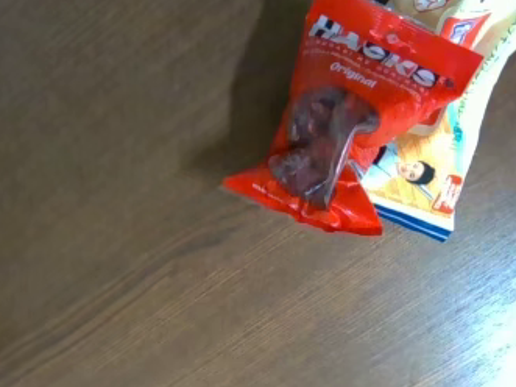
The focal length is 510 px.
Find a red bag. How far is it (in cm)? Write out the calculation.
Location: (381, 71)
Edges: (303, 222), (401, 19)
Size in the image = √((401 − 303)² + (222 − 19)²) = 225 px
True size ≈ 14.3 cm
Distance from the camera = focal length × true size / size in the image = 510 × 14.3 / 225 = 32.4 cm
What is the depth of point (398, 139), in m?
0.35
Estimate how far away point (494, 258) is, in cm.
38.8
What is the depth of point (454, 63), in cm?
31.5
